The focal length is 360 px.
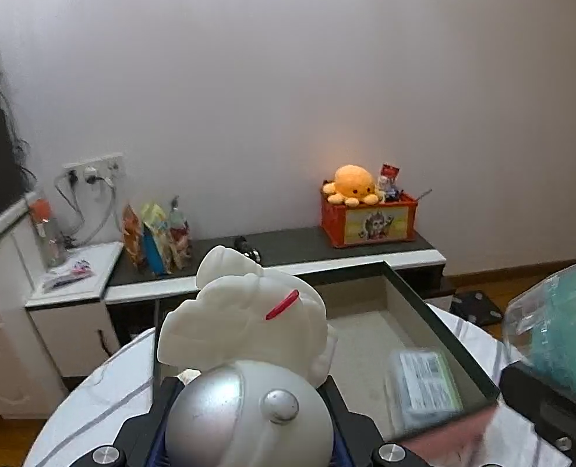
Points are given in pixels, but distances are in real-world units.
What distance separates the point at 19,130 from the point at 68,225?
1.479 feet

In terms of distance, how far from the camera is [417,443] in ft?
0.723

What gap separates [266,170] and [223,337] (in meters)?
1.289

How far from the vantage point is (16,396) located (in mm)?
904

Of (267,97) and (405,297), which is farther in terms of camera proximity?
(267,97)

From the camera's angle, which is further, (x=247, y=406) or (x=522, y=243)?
(x=522, y=243)

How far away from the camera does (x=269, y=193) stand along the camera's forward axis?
54.42 inches

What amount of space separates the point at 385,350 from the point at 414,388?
8.9 cm

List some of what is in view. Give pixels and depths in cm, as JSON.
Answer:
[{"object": "open dark-rimmed box", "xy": [445, 335], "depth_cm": 31.8}, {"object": "silver dome", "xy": [247, 405], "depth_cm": 6.8}]

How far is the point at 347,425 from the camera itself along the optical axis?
8.1 centimetres

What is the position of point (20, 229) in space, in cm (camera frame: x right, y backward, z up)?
(-91.0, -98.9, 5.2)

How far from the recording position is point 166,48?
3.589 feet

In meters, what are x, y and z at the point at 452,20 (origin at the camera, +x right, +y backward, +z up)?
(0.718, -1.218, 0.934)

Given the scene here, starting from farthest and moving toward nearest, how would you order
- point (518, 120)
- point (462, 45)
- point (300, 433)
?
point (518, 120), point (462, 45), point (300, 433)

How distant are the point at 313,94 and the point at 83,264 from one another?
1035mm

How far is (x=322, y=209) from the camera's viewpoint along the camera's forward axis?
1.401 metres

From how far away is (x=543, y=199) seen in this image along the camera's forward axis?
1.660 m

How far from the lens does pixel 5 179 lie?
0.968 metres
